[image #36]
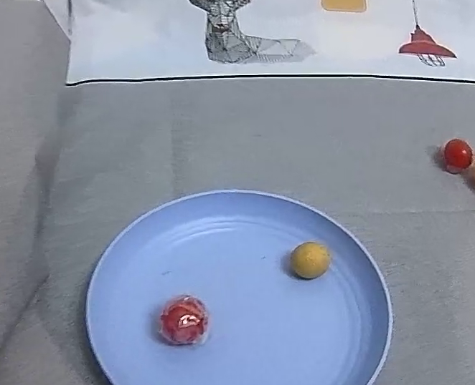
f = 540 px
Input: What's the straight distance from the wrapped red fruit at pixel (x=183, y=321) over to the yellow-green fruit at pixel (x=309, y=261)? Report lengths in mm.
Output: The distance is about 102mm.
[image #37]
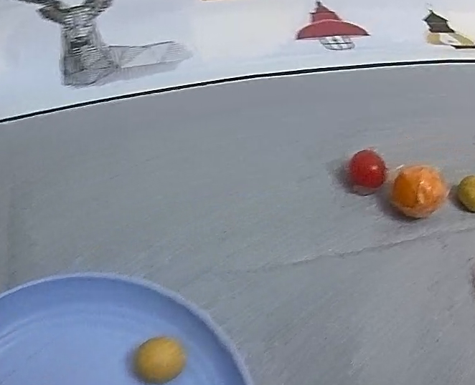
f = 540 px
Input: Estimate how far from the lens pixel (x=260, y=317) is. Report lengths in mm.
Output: I'd estimate 322mm.
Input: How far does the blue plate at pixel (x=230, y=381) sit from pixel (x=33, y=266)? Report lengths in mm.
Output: I'd say 164mm.
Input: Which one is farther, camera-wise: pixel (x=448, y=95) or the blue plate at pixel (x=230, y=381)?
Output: The more distant is pixel (x=448, y=95).
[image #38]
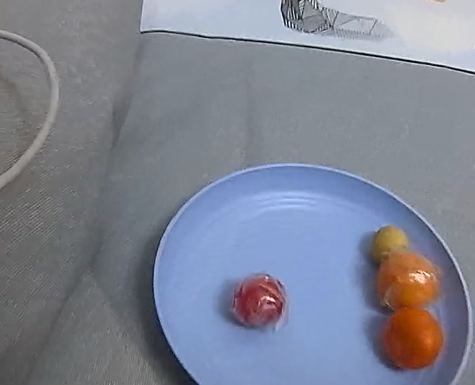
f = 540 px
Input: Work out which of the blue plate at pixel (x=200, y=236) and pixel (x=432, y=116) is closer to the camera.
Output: the blue plate at pixel (x=200, y=236)
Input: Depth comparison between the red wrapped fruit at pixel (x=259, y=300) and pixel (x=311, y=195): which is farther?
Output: Pixel (x=311, y=195) is further.
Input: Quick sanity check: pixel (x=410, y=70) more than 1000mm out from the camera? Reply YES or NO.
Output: NO
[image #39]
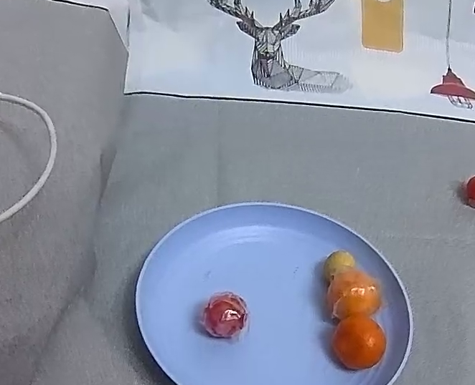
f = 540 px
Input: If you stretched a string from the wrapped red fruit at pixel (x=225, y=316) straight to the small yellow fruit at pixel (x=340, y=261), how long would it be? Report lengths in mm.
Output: About 107mm apart.
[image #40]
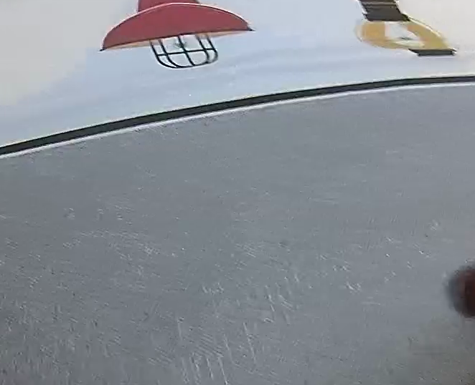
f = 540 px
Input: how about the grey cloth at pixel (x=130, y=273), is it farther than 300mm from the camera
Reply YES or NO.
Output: NO
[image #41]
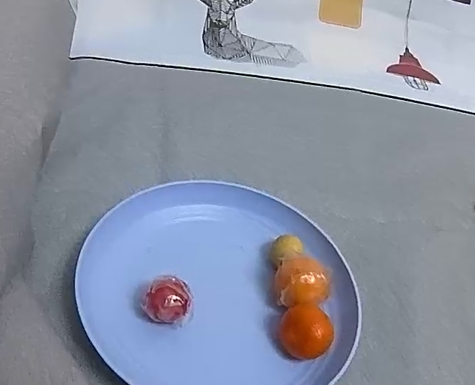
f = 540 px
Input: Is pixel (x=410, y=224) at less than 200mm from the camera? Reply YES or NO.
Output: NO
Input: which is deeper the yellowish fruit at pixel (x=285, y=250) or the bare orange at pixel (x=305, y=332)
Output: Farther: the yellowish fruit
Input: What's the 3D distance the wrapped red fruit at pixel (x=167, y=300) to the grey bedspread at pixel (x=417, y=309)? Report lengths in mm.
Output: Close to 207mm.
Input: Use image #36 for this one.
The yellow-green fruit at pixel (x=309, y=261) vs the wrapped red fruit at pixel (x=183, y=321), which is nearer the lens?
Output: The wrapped red fruit sits closer.
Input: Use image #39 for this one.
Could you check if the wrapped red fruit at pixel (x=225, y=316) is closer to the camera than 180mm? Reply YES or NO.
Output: NO
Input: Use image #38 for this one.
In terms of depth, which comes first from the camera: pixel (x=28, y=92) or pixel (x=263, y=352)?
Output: The nearer one is pixel (x=28, y=92).
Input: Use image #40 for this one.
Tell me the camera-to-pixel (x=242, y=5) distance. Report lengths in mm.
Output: About 298mm from the camera.
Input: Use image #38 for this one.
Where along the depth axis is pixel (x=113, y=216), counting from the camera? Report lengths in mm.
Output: I'd estimate 362mm.
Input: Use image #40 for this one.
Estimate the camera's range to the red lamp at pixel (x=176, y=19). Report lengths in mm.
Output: About 282mm.
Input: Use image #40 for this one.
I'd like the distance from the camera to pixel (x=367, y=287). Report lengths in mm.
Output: Estimated at 201mm.
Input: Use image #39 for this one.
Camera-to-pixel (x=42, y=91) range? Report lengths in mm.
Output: Roughly 367mm.
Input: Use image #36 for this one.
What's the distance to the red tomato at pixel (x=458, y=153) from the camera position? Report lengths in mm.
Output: That's 480mm.
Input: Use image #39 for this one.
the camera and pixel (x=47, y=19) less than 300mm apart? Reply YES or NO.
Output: NO
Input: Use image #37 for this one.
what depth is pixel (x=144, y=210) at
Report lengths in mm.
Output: It's 383mm away.
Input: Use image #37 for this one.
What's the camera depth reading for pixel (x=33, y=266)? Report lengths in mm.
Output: Pixel (x=33, y=266) sits about 345mm away.
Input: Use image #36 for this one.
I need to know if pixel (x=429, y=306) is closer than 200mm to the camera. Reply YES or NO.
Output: NO
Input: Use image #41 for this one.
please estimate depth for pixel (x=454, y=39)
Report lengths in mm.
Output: Its depth is about 711mm.
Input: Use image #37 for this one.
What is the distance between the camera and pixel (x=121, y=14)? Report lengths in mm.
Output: Depth: 530mm.
